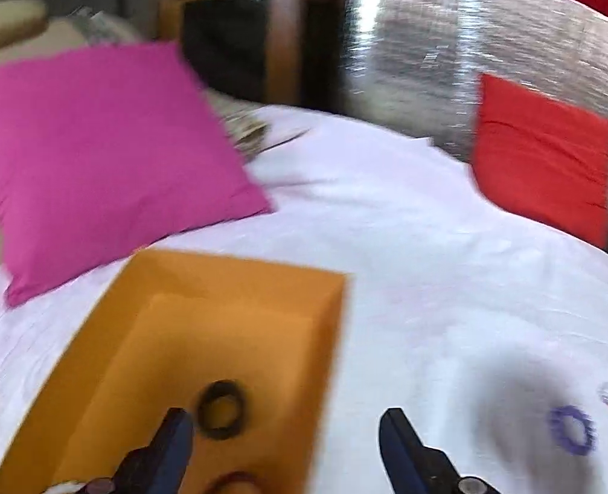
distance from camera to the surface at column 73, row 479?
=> 0.196 metres
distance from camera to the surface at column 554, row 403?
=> 0.279 metres
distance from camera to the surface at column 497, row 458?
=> 0.235 metres
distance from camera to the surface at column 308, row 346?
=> 0.310 metres
